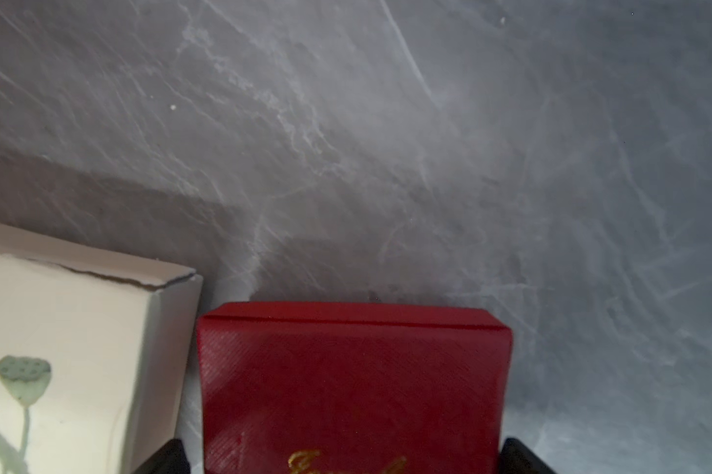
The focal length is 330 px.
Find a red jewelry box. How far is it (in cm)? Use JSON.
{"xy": [354, 395], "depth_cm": 8.8}
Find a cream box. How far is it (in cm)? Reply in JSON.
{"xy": [38, 332], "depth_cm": 9.0}
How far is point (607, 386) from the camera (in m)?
0.120
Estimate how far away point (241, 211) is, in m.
0.120
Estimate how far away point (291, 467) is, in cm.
9.1
